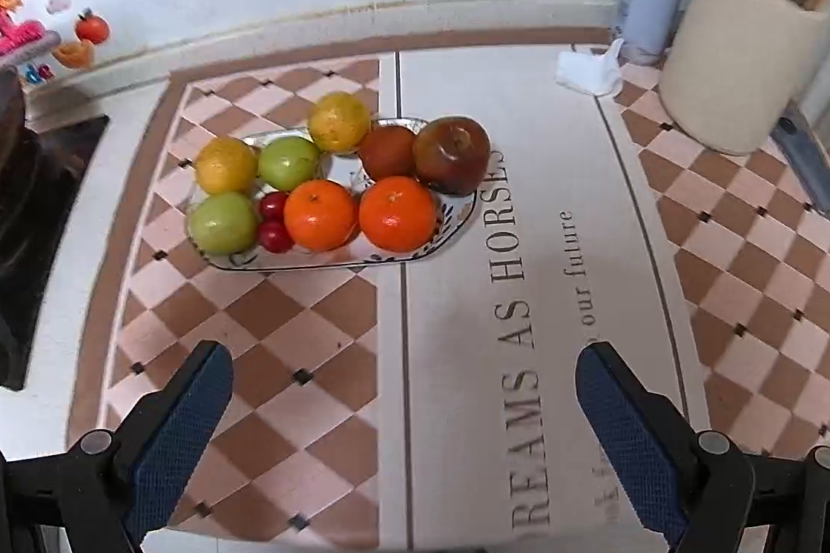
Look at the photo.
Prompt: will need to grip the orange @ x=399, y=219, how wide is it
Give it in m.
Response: 0.062 meters wide.

